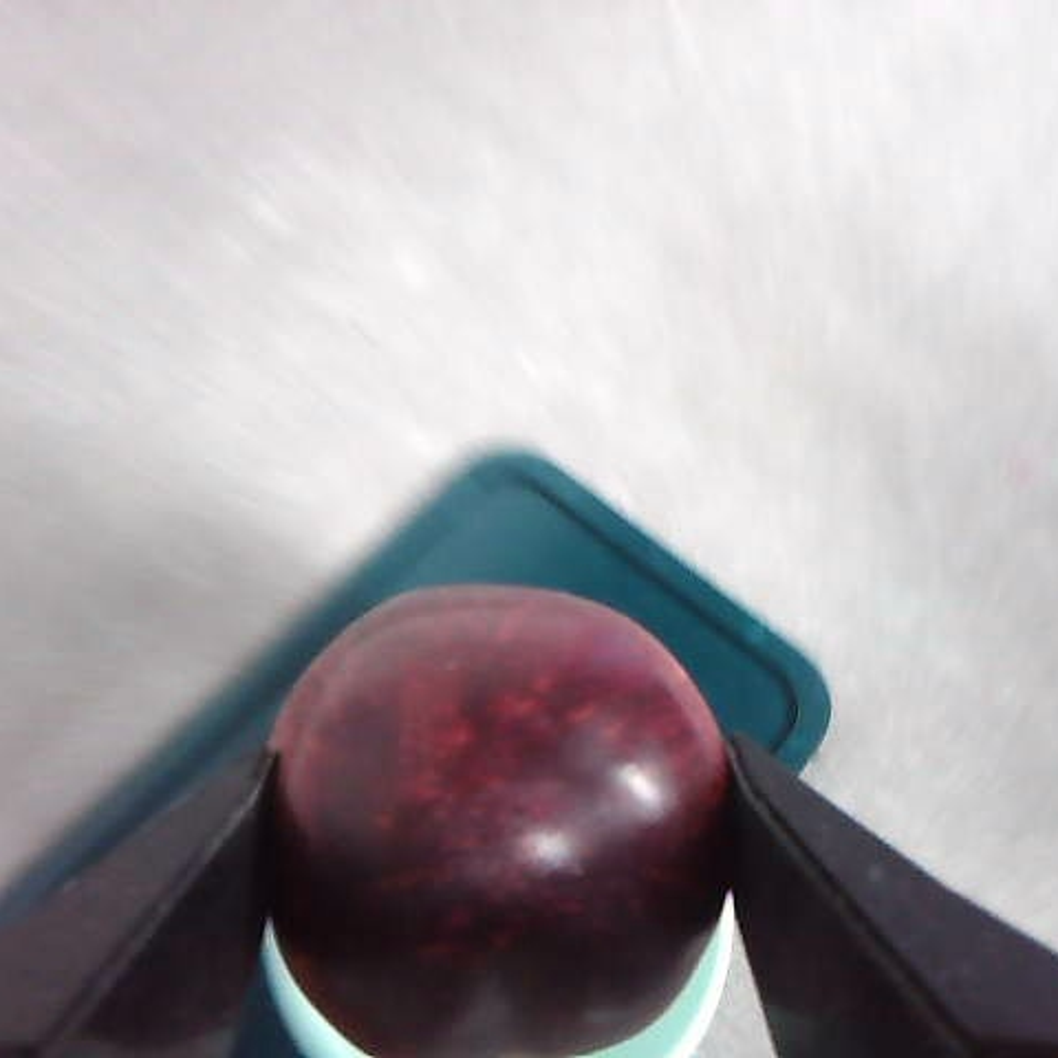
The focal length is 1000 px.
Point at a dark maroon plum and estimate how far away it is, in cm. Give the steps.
Location: (503, 765)
Edge pixels: (276, 822), (719, 822)
Size in the image = 719 - 276 = 443 px
Actual size ≈ 4.6 cm
Distance from the camera = focal length * actual size / size in the image = 1000 * 4.6 / 443 = 10.4 cm
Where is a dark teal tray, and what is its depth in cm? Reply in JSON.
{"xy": [514, 519], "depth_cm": 38.9}
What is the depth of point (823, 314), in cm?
45.5
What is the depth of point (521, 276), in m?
0.451
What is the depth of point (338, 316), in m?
0.433
